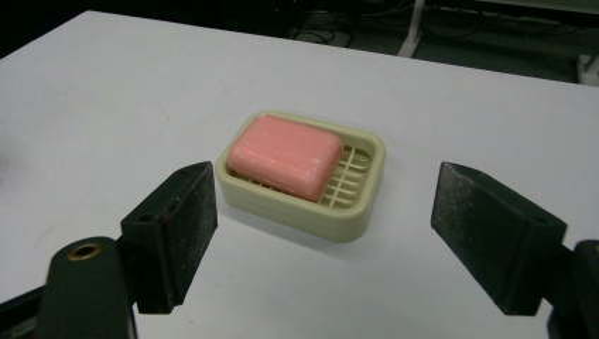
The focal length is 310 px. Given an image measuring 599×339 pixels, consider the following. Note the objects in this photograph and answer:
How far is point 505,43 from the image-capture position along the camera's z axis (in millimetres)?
1459

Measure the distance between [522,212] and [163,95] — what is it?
36.7 centimetres

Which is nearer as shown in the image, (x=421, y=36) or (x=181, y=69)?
(x=181, y=69)

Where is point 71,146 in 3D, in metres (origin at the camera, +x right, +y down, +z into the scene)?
(-0.237, -0.024, 0.317)

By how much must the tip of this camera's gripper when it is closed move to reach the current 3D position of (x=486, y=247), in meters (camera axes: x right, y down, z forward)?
(0.040, 0.014, -0.034)

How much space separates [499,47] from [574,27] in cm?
41.4

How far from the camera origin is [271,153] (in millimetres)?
224

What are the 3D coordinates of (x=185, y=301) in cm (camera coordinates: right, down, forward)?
(-7.7, 9.0, 20.8)

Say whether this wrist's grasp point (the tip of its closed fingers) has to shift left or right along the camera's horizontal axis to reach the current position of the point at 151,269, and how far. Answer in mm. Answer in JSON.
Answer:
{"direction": "left", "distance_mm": 42}

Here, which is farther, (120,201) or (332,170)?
(120,201)

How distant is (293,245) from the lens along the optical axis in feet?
0.744

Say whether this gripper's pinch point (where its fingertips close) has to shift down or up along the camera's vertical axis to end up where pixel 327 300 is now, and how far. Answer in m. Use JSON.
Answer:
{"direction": "down", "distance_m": 0.079}

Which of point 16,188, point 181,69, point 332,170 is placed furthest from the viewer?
point 181,69

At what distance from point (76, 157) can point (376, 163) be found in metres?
0.291

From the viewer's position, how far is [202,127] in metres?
0.316

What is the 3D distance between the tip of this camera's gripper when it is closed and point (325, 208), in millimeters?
97

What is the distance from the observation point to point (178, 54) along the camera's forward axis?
0.411 meters

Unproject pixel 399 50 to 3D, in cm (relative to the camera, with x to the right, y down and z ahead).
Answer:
(48.0, -57.1, 146.7)

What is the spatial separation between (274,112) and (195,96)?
0.418ft

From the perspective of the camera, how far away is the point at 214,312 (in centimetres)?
20.2

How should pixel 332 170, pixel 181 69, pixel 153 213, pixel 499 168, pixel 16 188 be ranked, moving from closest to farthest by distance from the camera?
pixel 153 213
pixel 332 170
pixel 499 168
pixel 16 188
pixel 181 69

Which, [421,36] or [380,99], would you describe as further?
[421,36]

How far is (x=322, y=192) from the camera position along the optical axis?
0.743 ft

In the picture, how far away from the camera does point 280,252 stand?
8.82 inches

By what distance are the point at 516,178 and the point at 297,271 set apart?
0.191 meters

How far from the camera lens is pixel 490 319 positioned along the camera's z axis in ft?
0.611

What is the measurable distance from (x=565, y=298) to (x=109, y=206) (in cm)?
29.6
